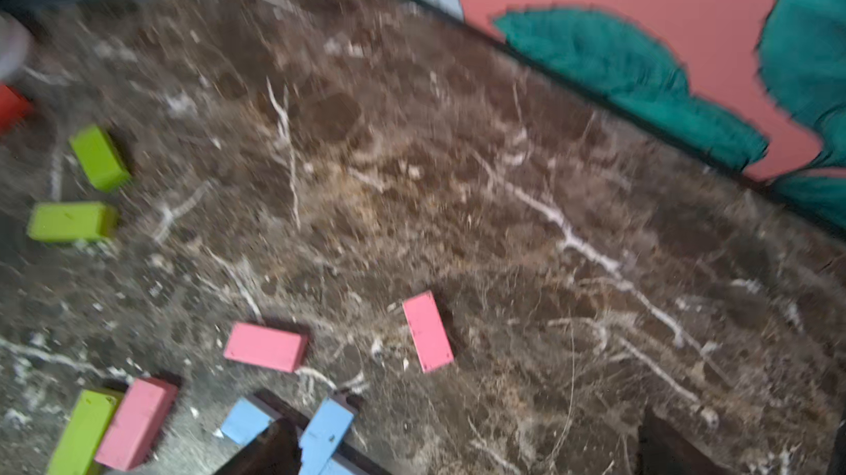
Plotting raw top-origin pixel (x, y) centers on a standard y-up chart, which point sits nearer the chart's bottom, the pink brick seen at <262, 347> or the lime green block seen at <74, 467>?

The pink brick

Want the pink brick seen at <262, 347> farther from the image centre? Push it from which side, left or right?

Right

In this photo, which way should my eyes move to go from the blue block seen at <327, 428> to the lime green block seen at <74, 467>, right or left?

Left

A curtain is lowered over the photo from its top edge. Which of the pink brick seen at <262, 347> or the lime green block seen at <74, 467> gets covered first?

The pink brick

Of the blue block seen at <327, 428> and the pink block seen at <149, 398>, how many sit further left in the photo than the pink block seen at <149, 398>: one or none?

None

Sweeping the gripper from the image's right edge toward its left edge, which object does it meet first, the pink brick seen at <262, 347> or the lime green block seen at <74, 467>?

The pink brick

